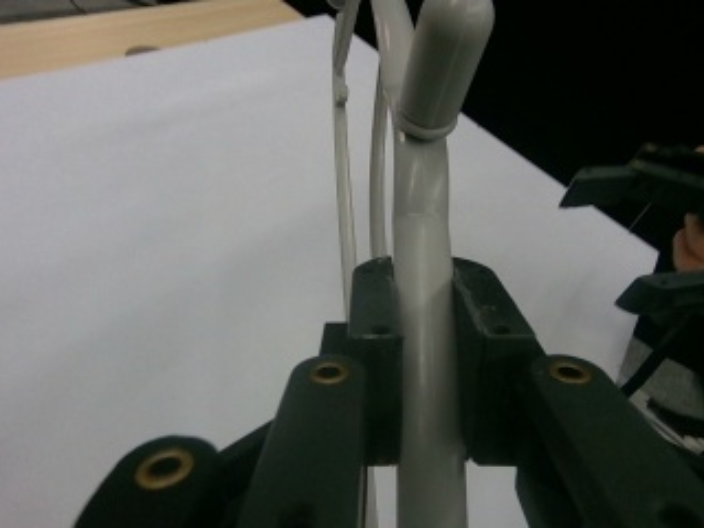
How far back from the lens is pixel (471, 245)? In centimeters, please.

41.1 cm

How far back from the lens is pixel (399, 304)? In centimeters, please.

9.7 cm

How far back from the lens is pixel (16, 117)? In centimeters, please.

33.8 cm

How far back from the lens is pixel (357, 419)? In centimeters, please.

6.1 cm

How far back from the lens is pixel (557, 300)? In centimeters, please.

40.3 cm

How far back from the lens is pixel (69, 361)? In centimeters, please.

24.9 cm

